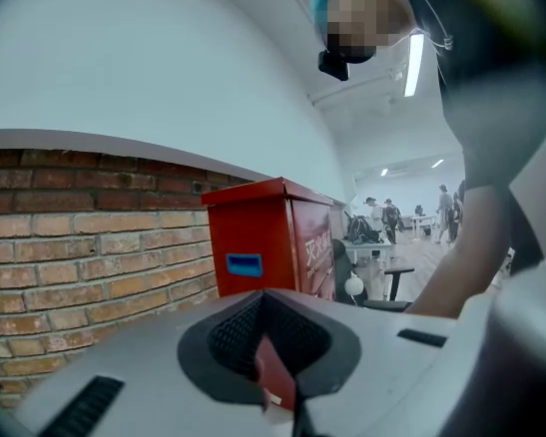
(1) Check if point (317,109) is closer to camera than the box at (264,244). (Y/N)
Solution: N
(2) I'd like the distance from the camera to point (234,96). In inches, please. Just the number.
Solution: 19.5
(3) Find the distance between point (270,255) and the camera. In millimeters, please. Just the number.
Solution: 230
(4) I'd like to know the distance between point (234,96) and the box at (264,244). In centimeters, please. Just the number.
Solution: 61.5
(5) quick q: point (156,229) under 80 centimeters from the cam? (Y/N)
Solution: Y
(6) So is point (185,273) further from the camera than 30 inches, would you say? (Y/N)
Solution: N
